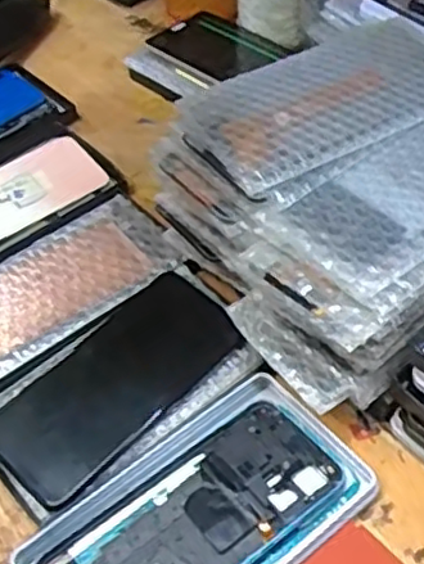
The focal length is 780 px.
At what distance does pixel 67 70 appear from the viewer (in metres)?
0.730

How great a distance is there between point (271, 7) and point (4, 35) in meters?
0.257

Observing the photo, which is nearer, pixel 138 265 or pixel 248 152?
pixel 248 152

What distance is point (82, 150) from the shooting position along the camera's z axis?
2.089 feet

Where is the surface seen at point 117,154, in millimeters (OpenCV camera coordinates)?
(-79, -106, 653)

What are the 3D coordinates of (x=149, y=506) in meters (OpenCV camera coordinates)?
(-0.035, 0.127, 0.442)

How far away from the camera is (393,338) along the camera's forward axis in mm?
416

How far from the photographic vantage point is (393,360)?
435 millimetres

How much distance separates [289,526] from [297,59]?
27.7 centimetres

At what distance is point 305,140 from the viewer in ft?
1.449

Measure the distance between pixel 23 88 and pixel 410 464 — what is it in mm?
452

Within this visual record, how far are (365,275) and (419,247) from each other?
3.5 centimetres

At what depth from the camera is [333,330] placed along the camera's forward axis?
0.395 m

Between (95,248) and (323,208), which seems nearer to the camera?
(323,208)

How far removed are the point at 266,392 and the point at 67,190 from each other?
0.765 ft

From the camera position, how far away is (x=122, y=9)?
0.780 meters

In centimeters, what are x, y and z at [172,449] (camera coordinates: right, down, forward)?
(-2.3, 9.7, 45.8)

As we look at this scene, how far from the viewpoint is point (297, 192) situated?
43.0cm

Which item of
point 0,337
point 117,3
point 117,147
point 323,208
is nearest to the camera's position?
point 323,208

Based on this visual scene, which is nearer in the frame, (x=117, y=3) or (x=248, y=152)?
(x=248, y=152)

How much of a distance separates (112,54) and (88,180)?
19.3cm

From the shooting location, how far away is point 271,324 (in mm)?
468

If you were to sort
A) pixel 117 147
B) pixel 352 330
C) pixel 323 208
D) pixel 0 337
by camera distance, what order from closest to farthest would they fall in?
pixel 352 330 < pixel 323 208 < pixel 0 337 < pixel 117 147
